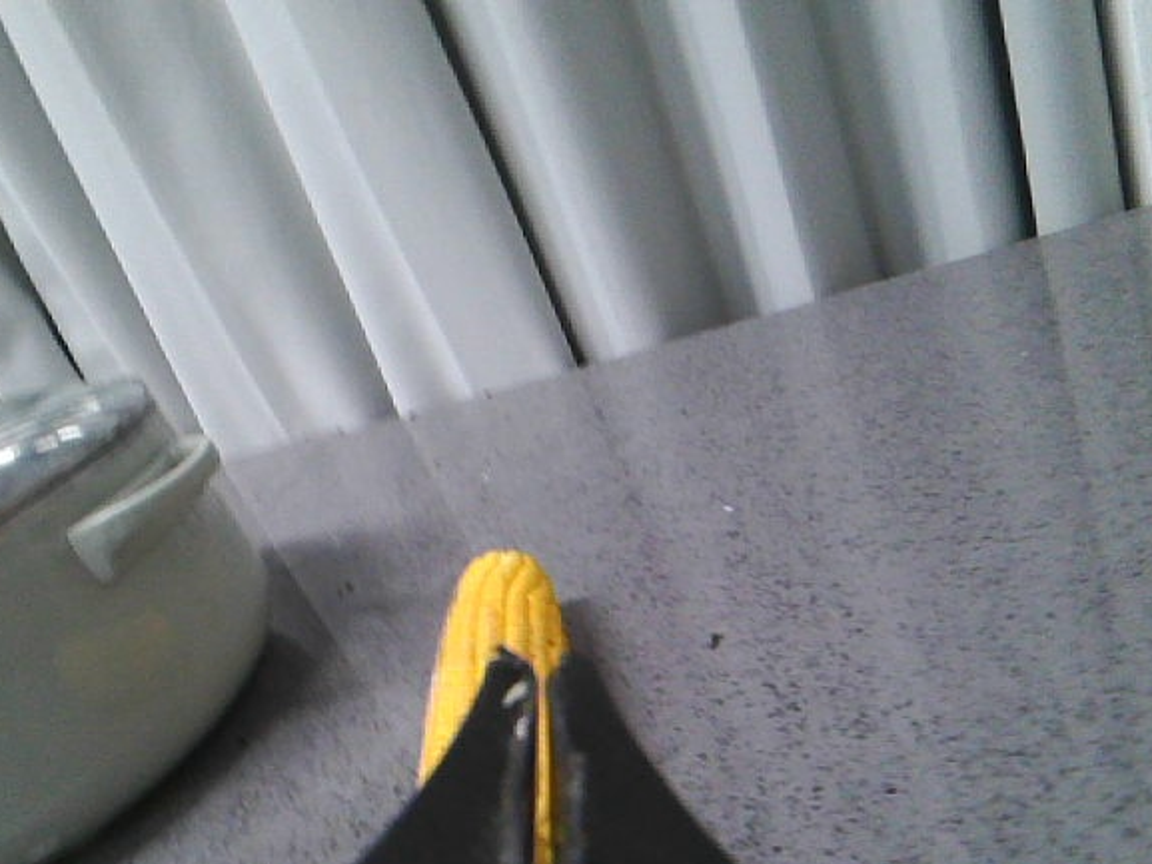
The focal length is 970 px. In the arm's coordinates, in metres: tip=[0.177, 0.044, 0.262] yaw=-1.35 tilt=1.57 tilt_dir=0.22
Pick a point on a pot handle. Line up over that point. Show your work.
Pot handle: pixel (132, 523)
Where the gripper would land: below the picture
Offset right in the picture ≈ -0.166 m
Offset up in the picture ≈ 0.237 m
Picture right, in the arm's axes = (cos(yaw), sin(yaw)) = (cos(-1.35), sin(-1.35)) = (0.219, -0.976)
Picture up, in the arm's axes = (-sin(yaw), cos(yaw)) = (0.976, 0.219)
Move = offset right · picture right + offset up · picture up = -0.166 · (0.219, -0.976) + 0.237 · (0.976, 0.219) = (0.195, 0.214) m
Goal = tip + move = (0.177, 0.044) + (0.195, 0.214) = (0.372, 0.258) m
Distance to move = √(0.195² + 0.214²) = 0.290 m
Lined up already (within 0.02 m)? 0.290 ≥ 0.02, so no
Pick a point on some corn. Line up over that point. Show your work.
Corn: pixel (504, 607)
Where the gripper would land: below the picture
Offset right in the picture ≈ -0.049 m
Offset up in the picture ≈ 0.214 m
Picture right, in the arm's axes = (cos(yaw), sin(yaw)) = (cos(-1.35), sin(-1.35)) = (0.219, -0.976)
Picture up, in the arm's axes = (-sin(yaw), cos(yaw)) = (0.976, 0.219)
Move = offset right · picture right + offset up · picture up = -0.049 · (0.219, -0.976) + 0.214 · (0.976, 0.219) = (0.198, 0.095) m
Goal = tip + move = (0.177, 0.044) + (0.198, 0.095) = (0.375, 0.139) m
Distance to move = √(0.198² + 0.095²) = 0.220 m
Lined up already (within 0.02 m)? 0.220 ≥ 0.02, so no
